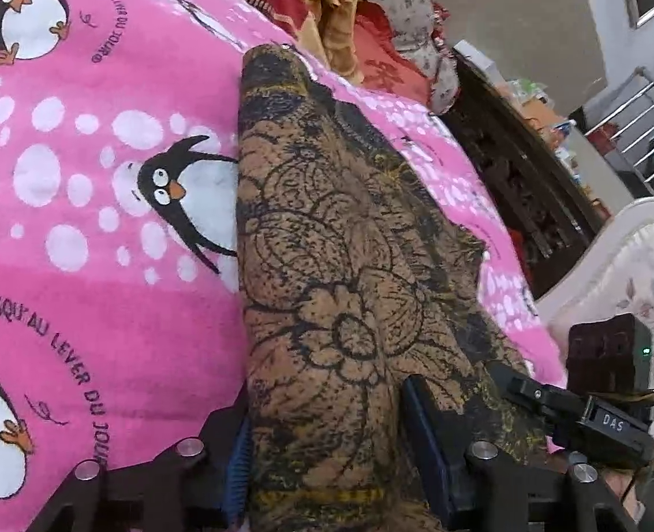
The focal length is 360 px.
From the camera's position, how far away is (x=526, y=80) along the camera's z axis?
4.385 ft

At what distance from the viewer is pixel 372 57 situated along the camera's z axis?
710mm

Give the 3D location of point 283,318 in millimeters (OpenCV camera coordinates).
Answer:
(-12, 15, 99)

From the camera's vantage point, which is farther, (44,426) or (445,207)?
(445,207)

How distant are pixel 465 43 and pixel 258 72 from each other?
141.7 cm

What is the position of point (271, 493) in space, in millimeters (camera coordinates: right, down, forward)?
(-15, 58, 78)

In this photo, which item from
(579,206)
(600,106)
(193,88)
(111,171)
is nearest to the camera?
(111,171)

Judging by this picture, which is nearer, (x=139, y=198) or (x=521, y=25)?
(x=139, y=198)

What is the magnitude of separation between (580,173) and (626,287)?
4.699ft

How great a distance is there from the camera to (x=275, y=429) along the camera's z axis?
86 millimetres

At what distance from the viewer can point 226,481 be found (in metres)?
0.07

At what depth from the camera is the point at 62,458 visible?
60 millimetres

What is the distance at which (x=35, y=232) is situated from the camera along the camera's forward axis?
2.90 inches

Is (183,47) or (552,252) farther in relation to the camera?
(552,252)

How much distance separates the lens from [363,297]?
0.381 feet

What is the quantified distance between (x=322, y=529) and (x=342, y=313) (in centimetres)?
6.3

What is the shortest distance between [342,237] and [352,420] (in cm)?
6.0

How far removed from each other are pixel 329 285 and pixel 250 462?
0.06 meters

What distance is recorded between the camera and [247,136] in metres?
0.13

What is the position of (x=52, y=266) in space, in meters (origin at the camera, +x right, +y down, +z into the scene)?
(-0.074, -0.002, 0.076)

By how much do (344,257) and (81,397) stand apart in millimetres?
90

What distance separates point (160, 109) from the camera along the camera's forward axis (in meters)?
0.11

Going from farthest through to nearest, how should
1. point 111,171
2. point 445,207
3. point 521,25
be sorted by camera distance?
1. point 521,25
2. point 445,207
3. point 111,171
